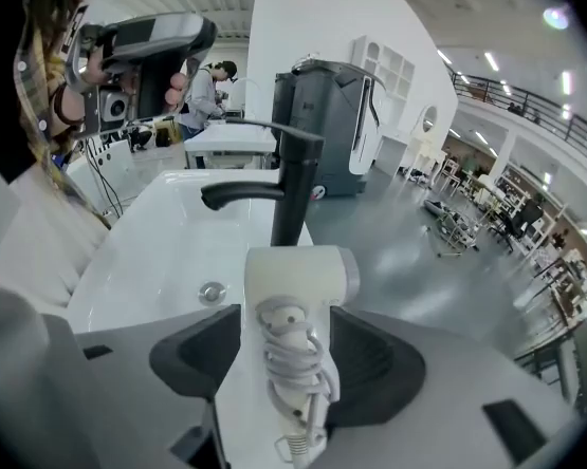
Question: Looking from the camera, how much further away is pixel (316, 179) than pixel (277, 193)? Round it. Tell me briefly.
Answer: By about 104 centimeters.

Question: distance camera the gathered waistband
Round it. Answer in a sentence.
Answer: I can't see the gathered waistband here.

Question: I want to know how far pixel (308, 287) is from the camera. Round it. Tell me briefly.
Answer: Estimated at 15 centimeters.

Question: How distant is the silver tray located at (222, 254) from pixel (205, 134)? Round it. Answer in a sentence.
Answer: This photo doesn't show any silver tray.

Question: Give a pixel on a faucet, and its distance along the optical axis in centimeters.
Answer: (291, 183), 15 centimeters

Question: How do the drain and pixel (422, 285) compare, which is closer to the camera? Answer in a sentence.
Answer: The drain is in front.

